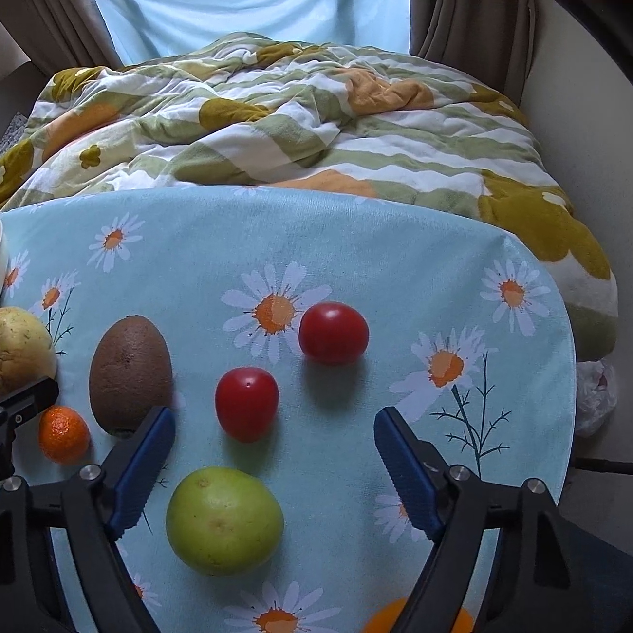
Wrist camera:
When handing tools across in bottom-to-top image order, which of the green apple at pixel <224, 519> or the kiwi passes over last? The kiwi.
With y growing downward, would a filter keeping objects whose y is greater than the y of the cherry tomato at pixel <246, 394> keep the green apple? Yes.
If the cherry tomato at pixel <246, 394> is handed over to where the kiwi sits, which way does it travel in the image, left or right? Left.
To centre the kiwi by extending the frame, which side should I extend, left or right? Left.
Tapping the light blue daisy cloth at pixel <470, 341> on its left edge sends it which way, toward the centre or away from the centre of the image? Away from the centre.
